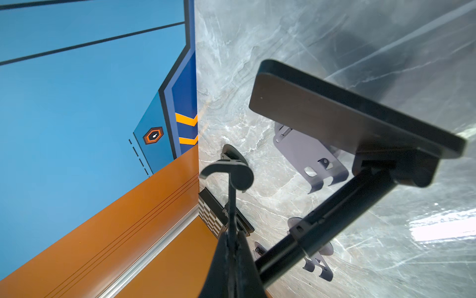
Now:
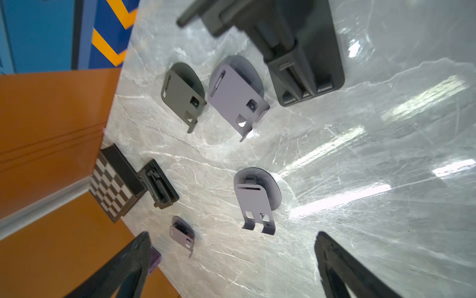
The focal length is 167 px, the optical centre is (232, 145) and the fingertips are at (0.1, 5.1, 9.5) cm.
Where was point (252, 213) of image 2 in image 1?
[309, 257]
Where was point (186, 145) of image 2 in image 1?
[247, 194]
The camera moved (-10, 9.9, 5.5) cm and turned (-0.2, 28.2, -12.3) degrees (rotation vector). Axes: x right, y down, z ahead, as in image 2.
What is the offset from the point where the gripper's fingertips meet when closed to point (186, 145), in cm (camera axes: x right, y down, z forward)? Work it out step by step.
Match in image 1: (247, 194)
Lens distortion: small, but non-square pixels can throw off triangulation
Depth ≈ 33.9 cm
Right of the camera ≈ -9.5 cm
Down from the camera ≈ 0.1 cm
Offset = (right, down, depth) − fingertips = (-9.5, 0.1, 33.9) − (0.1, 5.1, 9.5) = (-9.6, -5.0, 24.4) cm
Would the fingertips close on that exact spot? no
